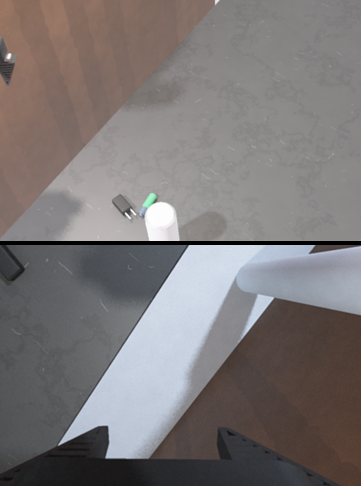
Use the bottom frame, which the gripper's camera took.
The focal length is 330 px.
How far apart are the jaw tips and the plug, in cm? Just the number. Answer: 33.3
